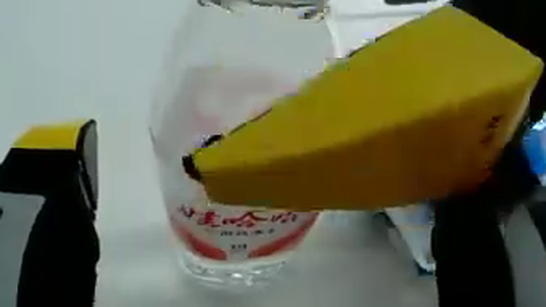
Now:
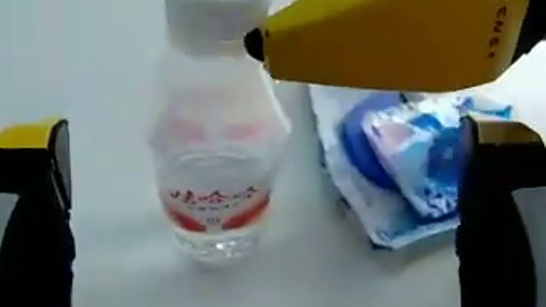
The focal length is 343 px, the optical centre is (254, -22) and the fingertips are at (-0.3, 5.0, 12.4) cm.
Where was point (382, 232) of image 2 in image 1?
[429, 256]
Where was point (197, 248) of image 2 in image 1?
[209, 275]
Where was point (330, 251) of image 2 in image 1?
[368, 276]
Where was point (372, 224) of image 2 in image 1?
[419, 246]
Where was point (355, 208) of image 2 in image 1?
[398, 226]
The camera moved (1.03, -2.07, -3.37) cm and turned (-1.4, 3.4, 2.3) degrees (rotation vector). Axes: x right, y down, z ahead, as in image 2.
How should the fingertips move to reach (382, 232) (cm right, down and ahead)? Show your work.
In image 1: (429, 256)
Lens distortion: too large to triangulate
Estimated depth ≈ 15.8 cm
Right of the camera ≈ 7.9 cm
Down from the camera ≈ 15.8 cm
From the fingertips = (right, down, depth) - fingertips = (7.9, 15.8, 15.8) - (-0.3, 5.0, 12.4) = (8.2, 10.8, 3.4) cm
Would the fingertips close on that exact spot? no
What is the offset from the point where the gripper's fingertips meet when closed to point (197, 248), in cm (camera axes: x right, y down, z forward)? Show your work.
In image 1: (209, 275)
Lens distortion: too large to triangulate
Estimated depth ≈ 13.6 cm
Right of the camera ≈ -3.0 cm
Down from the camera ≈ 14.1 cm
From the fingertips = (right, down, depth) - fingertips = (-3.0, 14.1, 13.6) - (-0.3, 5.0, 12.4) = (-2.7, 9.1, 1.2) cm
Would the fingertips close on that exact spot? no
